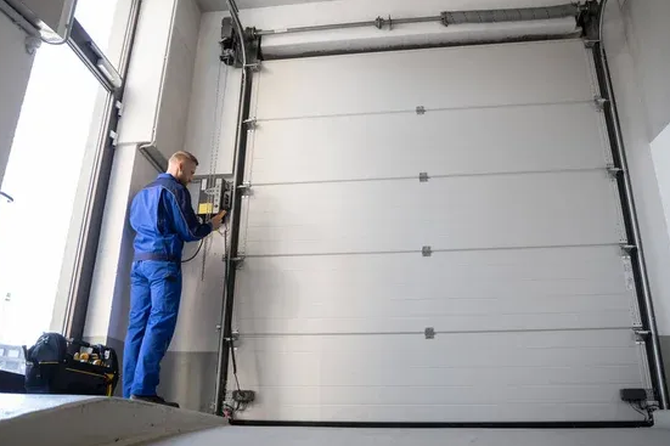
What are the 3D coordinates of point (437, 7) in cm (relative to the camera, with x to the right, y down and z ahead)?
(104, -220, 558)

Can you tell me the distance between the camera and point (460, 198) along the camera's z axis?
4.89 m

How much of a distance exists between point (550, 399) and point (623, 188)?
1924 mm

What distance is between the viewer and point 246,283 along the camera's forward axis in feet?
16.1

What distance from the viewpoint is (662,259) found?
4545mm

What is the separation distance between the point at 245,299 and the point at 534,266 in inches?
98.7

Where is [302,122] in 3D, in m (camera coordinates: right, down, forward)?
(-0.32, -0.99, 5.37)

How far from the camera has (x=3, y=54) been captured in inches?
129

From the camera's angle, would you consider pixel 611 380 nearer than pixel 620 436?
No

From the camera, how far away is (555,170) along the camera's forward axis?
487 cm

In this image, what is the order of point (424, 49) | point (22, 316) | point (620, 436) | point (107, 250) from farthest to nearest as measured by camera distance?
1. point (424, 49)
2. point (107, 250)
3. point (22, 316)
4. point (620, 436)

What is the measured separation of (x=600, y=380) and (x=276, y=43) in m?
4.29

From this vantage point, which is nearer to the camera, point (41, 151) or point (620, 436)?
point (620, 436)

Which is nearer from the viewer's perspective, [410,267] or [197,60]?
[410,267]

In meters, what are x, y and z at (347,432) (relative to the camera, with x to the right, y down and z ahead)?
(0.06, 1.09, 2.86)

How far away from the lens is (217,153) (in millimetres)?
5360

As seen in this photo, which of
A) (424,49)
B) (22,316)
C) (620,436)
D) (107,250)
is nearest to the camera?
(620,436)

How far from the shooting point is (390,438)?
254 centimetres

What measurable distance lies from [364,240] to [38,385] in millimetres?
2711

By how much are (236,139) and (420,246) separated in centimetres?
207

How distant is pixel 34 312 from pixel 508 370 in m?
3.60

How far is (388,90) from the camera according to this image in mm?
5364

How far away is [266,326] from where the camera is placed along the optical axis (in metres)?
4.75
